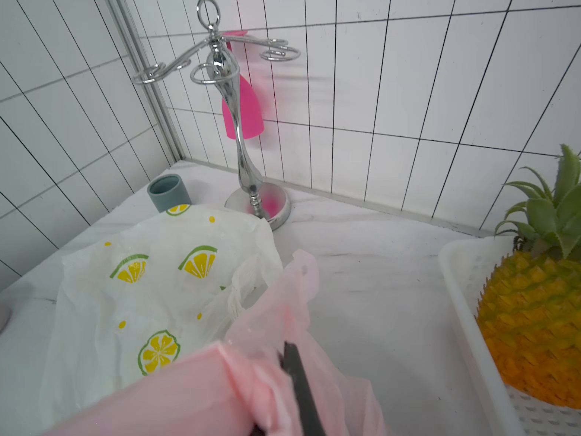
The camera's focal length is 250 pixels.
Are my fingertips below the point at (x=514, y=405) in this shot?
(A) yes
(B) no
(B)
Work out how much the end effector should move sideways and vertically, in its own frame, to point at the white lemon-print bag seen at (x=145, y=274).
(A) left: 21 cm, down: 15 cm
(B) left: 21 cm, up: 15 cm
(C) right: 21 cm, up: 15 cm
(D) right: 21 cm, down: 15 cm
(A)
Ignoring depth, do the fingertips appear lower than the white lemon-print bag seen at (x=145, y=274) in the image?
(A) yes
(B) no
(A)
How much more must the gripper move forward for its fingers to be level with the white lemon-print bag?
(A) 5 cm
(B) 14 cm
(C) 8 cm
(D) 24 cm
(D)
